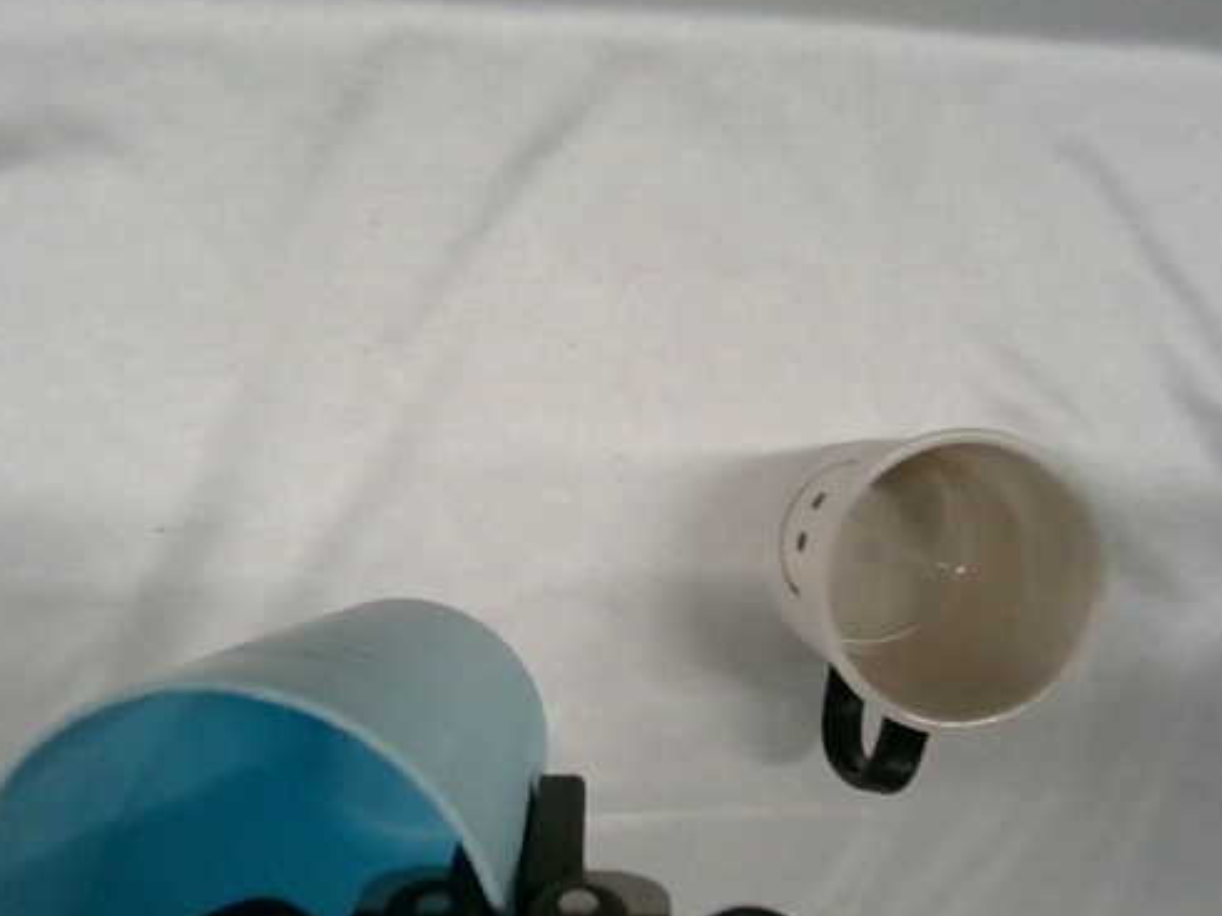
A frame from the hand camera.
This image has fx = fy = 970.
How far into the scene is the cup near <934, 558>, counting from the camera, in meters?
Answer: 0.378 m
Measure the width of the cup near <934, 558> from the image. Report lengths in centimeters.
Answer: 9.6 cm
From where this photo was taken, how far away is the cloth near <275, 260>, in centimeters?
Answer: 36.1 cm
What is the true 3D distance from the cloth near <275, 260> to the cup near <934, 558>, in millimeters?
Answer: 278 mm
